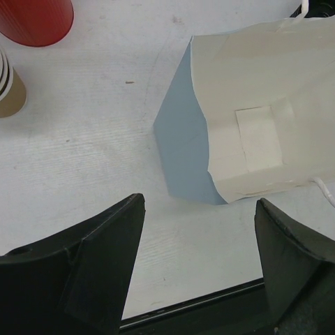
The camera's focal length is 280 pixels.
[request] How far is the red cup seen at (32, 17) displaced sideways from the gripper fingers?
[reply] 20.4 cm left
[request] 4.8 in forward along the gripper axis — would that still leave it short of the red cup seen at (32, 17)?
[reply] yes
